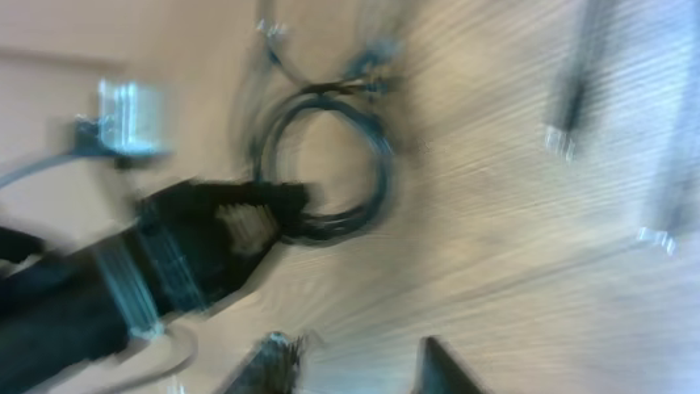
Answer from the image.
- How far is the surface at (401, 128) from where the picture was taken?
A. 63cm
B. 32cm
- B
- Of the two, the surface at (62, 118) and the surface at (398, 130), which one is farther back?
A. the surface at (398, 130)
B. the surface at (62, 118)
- B
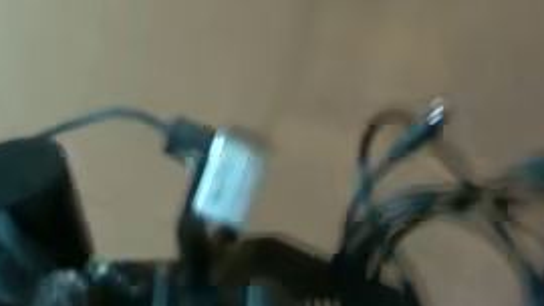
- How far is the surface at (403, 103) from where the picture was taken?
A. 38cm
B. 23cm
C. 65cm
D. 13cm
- C
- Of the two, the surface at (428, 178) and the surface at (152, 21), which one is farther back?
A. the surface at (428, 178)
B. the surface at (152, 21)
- B
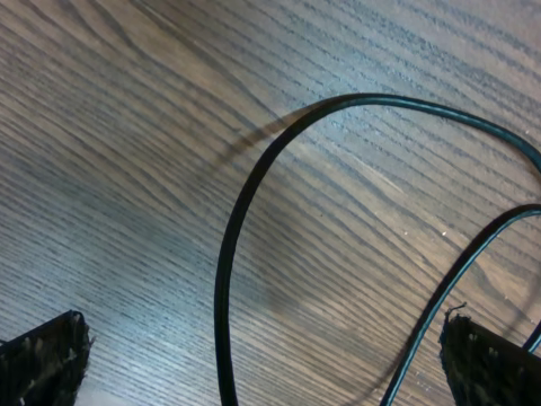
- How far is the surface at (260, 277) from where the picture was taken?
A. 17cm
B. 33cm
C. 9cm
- A
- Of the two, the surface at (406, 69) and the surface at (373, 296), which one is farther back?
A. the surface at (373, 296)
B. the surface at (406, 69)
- A
